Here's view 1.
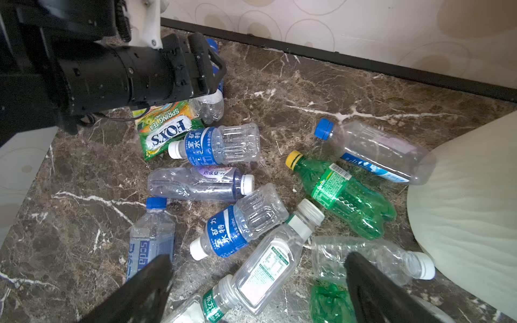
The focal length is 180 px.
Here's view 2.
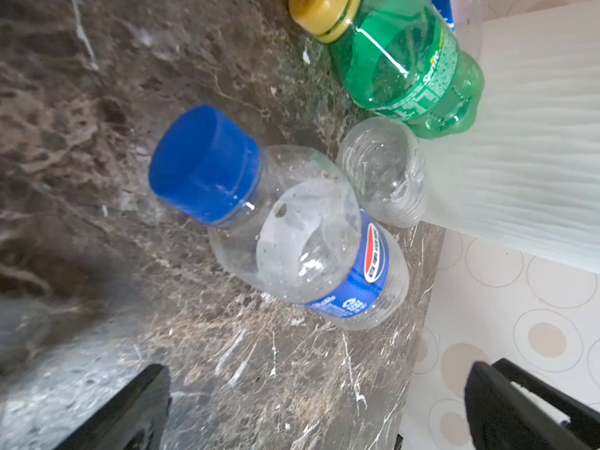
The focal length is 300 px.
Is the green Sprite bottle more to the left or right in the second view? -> right
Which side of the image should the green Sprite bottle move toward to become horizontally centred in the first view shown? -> left
